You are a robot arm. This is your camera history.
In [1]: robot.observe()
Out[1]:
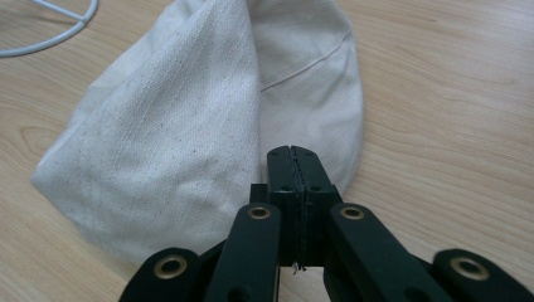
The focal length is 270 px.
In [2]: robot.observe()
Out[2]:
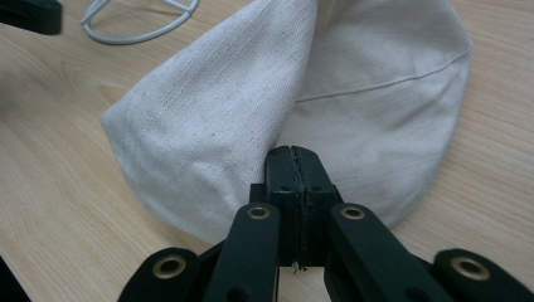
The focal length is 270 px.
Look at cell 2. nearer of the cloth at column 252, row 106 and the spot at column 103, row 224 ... The cloth at column 252, row 106
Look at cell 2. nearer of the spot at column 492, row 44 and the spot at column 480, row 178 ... The spot at column 480, row 178
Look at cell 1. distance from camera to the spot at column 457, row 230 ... 16.3 cm
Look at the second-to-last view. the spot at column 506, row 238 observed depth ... 16.1 cm
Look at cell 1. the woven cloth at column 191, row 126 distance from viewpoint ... 11.7 cm
